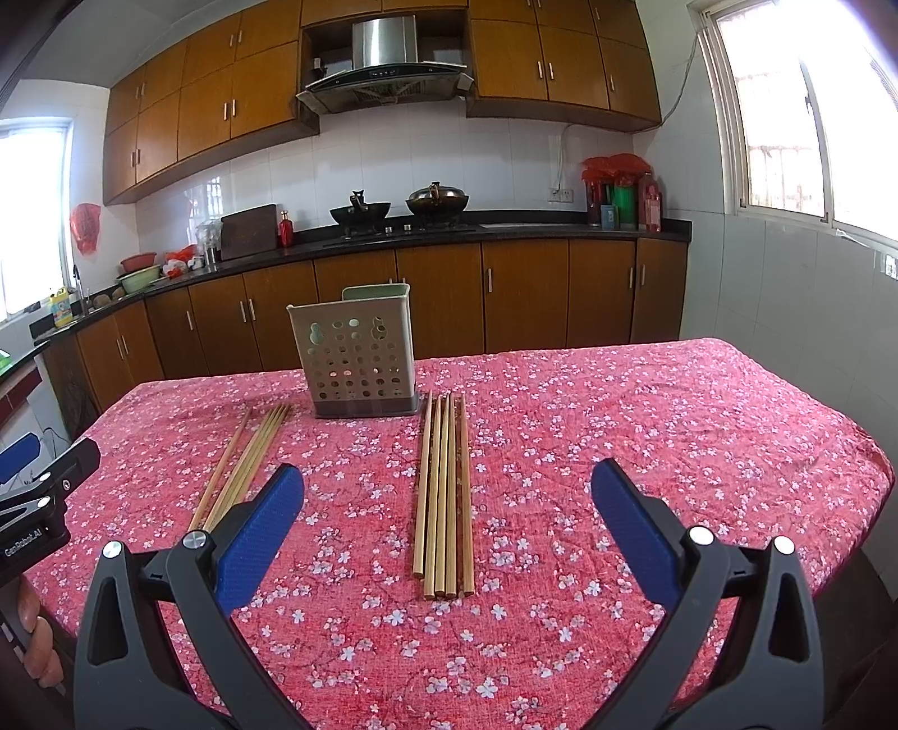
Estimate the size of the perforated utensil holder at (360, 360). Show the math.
Physical size ~ 15.9 cm
Opposite edges: (347, 287), (358, 418)
Apparent size = sqrt((358 - 347)**2 + (418 - 287)**2) = 131 px
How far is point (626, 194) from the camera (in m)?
1.669
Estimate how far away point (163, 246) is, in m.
1.817
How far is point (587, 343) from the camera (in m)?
1.704
